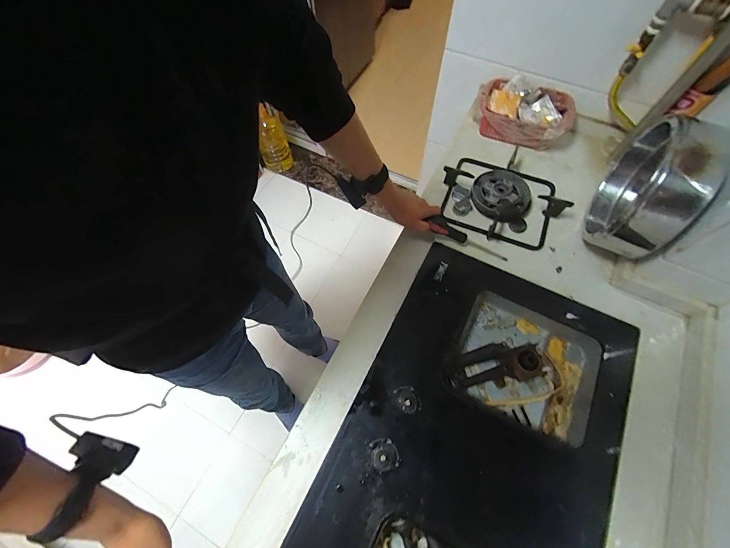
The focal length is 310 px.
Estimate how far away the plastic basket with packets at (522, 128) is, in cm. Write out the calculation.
Edges: (474, 103), (575, 124)
Physical size ≈ 26.5 cm
Size in pixels = sqrt((575 - 474)^2 + (124 - 103)^2) = 103 px
Depth = focal length * physical size / size in pixels = 310 * 26.5 / 103 = 79.8 cm
